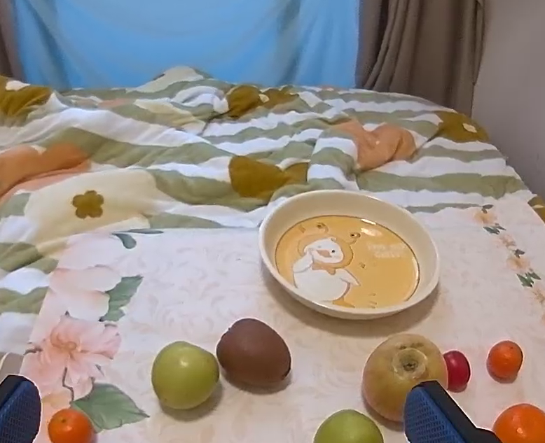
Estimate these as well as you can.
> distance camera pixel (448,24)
1.42 meters
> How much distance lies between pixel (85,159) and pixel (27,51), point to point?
0.84 meters
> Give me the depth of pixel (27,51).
1.40 meters
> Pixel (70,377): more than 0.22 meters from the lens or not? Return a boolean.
true
